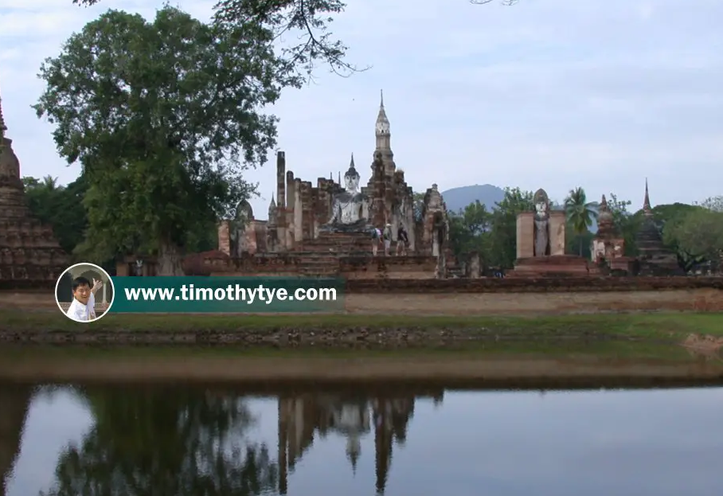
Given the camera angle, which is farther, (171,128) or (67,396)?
(171,128)

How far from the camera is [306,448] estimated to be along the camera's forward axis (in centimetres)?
1196

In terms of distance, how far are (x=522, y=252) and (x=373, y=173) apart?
731 cm

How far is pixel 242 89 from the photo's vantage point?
109 feet

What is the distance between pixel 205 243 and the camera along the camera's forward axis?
61808 mm

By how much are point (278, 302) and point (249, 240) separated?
50.2 ft

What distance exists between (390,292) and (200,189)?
35.1 feet

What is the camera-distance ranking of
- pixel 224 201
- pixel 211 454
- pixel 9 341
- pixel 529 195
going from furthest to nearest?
pixel 529 195 → pixel 224 201 → pixel 9 341 → pixel 211 454

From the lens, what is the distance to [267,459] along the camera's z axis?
446 inches

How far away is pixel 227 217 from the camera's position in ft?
128

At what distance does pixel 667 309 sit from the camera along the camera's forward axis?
85.2 feet

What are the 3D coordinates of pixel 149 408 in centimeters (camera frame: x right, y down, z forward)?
(-290, 219, 1435)

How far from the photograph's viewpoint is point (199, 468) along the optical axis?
10.8 metres

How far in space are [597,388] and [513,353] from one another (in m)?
5.20

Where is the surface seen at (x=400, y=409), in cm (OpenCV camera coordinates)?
(53, 219, 1425)

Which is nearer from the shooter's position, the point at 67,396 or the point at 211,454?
the point at 211,454

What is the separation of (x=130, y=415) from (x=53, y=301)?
44.3 feet

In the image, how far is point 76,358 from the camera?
20.3 meters

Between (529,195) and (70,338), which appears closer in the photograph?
(70,338)

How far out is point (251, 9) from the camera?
10143 mm

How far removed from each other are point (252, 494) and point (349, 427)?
3465mm

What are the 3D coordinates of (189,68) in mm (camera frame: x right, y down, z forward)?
(-5286, -5517, 32093)

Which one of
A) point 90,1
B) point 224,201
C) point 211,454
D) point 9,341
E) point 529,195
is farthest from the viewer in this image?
point 529,195
